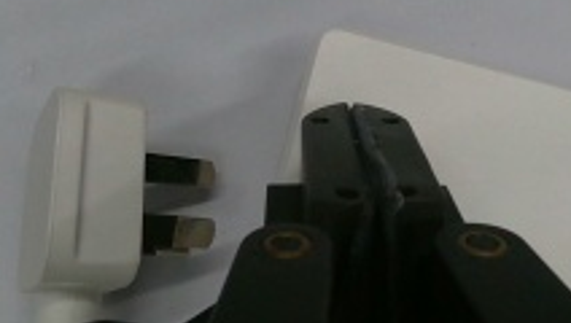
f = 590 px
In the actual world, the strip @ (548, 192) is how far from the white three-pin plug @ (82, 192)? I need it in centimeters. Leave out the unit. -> 8.6
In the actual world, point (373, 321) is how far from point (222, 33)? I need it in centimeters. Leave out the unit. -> 8.5
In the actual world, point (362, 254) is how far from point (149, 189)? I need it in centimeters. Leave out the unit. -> 6.9
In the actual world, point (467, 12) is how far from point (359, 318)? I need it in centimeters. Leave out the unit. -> 9.4
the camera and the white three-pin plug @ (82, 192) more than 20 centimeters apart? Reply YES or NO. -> NO
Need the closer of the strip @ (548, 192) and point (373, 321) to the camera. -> point (373, 321)
